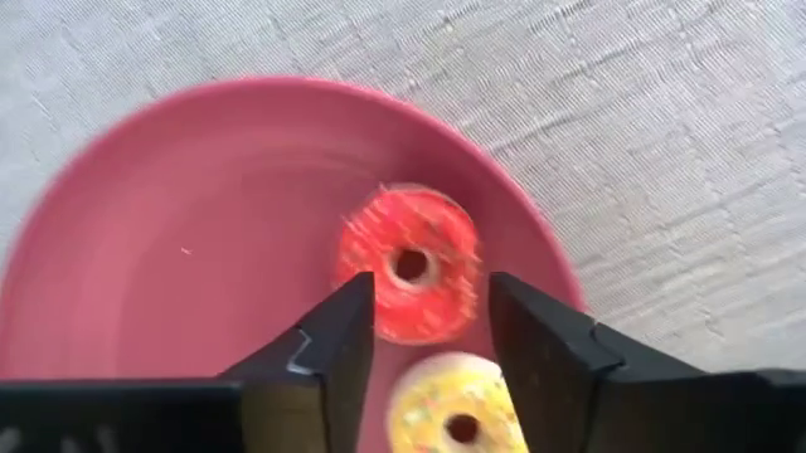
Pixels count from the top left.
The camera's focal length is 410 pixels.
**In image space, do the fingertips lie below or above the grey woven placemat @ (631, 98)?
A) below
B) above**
A) below

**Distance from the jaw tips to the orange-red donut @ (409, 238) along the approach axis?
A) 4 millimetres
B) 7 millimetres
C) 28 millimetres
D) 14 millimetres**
C) 28 millimetres

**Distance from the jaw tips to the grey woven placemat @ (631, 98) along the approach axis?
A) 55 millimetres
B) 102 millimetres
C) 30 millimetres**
A) 55 millimetres

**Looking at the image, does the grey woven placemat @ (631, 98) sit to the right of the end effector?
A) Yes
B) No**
A) Yes

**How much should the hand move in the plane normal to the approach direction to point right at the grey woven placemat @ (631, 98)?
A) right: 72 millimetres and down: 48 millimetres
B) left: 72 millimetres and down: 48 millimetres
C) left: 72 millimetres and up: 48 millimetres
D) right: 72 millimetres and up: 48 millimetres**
D) right: 72 millimetres and up: 48 millimetres

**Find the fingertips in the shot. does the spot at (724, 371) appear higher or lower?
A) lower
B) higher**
A) lower

